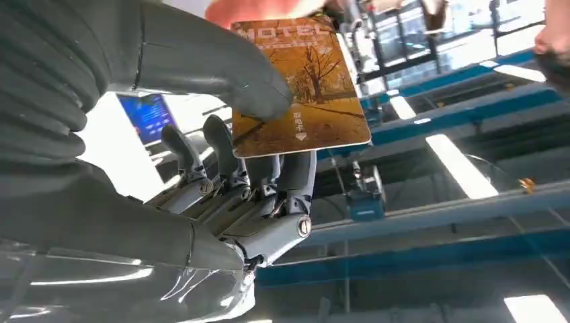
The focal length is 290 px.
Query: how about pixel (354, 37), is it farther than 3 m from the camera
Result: No
